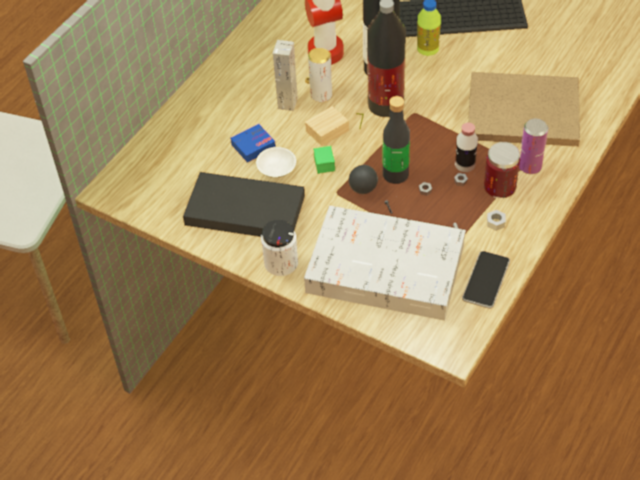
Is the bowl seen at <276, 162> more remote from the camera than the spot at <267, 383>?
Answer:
no
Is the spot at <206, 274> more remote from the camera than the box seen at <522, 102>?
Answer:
yes
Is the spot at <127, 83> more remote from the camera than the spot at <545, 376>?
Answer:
no
